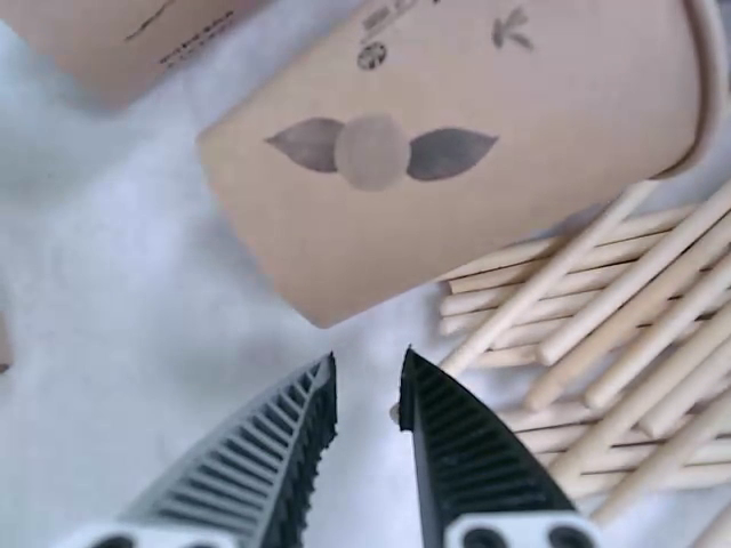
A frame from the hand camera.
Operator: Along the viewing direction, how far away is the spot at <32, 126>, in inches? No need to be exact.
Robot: 6 in
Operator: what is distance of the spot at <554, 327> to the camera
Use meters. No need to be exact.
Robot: 0.14 m
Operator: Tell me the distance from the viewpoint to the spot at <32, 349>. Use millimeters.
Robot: 147 mm
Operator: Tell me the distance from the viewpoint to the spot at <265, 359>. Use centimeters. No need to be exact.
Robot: 14 cm
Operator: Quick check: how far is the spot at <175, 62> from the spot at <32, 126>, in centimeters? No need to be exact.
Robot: 5 cm
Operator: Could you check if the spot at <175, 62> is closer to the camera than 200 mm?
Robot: Yes
